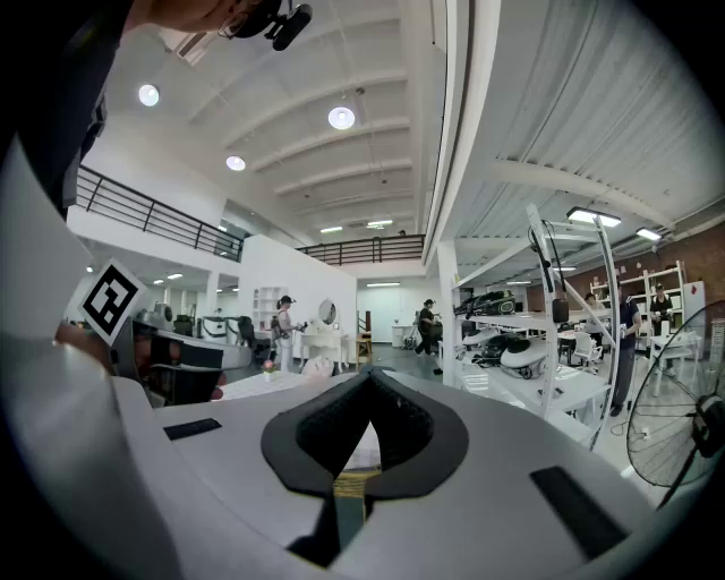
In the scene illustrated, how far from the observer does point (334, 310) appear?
149.34 inches

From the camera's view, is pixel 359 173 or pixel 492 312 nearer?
pixel 492 312

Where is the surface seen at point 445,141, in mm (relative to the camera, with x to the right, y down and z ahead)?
(693, -1324, 1175)

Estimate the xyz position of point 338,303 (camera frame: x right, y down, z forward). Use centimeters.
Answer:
(-68.3, 33.2, 381.3)

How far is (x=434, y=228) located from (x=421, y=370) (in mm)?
2732

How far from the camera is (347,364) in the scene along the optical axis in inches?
139.83

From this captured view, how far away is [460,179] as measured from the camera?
1289 mm

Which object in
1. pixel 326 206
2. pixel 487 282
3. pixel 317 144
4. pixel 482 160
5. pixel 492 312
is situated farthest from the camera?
pixel 326 206

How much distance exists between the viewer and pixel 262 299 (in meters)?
4.085

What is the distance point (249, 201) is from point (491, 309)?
725.5 centimetres

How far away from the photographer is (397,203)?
6.698m

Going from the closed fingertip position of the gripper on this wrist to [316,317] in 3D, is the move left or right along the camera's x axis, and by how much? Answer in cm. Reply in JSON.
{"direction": "left", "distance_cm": 119.3}

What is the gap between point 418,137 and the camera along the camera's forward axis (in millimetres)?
3286

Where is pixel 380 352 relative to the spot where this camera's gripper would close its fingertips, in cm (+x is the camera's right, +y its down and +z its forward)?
(34.0, 179.6, 460.4)

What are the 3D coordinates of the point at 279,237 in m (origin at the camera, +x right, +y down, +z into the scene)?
(-3.888, -2.228, 6.805)

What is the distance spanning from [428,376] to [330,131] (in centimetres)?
662.5

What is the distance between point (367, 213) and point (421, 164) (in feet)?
12.422

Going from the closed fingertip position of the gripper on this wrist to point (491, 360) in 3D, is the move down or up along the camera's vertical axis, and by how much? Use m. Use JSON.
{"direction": "down", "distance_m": 0.542}

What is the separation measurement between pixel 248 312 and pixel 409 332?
4.906 m

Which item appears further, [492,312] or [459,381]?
[459,381]

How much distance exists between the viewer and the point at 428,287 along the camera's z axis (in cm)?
568.9

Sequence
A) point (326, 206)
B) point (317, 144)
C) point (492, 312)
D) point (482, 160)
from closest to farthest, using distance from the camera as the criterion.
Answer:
point (482, 160), point (492, 312), point (317, 144), point (326, 206)

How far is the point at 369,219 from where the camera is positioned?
7.561 meters

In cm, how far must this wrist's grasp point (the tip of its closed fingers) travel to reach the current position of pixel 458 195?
192.5

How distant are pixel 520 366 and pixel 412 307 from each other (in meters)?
4.895

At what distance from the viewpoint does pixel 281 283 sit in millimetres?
4128

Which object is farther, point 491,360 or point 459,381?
point 459,381
